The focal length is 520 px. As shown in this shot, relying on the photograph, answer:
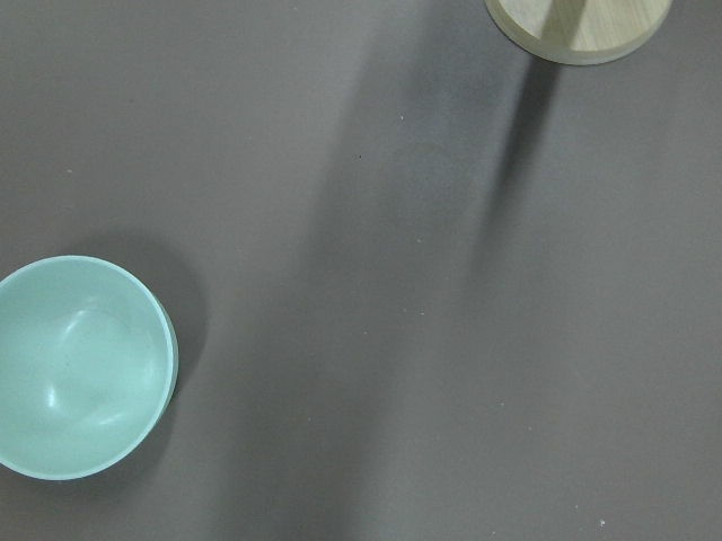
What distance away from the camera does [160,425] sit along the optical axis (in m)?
0.365

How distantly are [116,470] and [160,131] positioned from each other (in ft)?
0.815

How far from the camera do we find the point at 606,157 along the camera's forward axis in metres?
0.386

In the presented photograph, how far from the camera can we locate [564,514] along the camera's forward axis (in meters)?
0.349

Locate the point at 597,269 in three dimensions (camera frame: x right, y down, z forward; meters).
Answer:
(0.168, 0.001, 0.374)

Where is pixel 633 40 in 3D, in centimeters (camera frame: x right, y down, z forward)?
(20.2, -17.1, 38.8)

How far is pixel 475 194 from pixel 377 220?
2.95 inches

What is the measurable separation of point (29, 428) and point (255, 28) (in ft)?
1.083

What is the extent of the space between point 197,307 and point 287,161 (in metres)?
0.126

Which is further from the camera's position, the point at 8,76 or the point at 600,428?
the point at 8,76

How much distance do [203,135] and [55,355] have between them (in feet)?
0.625

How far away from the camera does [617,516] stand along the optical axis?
34.8 centimetres

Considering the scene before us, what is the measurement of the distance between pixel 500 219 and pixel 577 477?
0.185 m

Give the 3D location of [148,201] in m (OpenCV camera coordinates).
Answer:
(-0.160, -0.051, 0.390)

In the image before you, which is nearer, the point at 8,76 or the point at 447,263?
the point at 447,263

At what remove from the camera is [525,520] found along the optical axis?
0.349 metres

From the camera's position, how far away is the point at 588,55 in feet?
1.288

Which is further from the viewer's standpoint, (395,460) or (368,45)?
(368,45)

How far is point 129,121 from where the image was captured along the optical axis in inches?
15.75

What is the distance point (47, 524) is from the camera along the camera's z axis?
35.6cm

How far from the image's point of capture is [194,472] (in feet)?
1.178
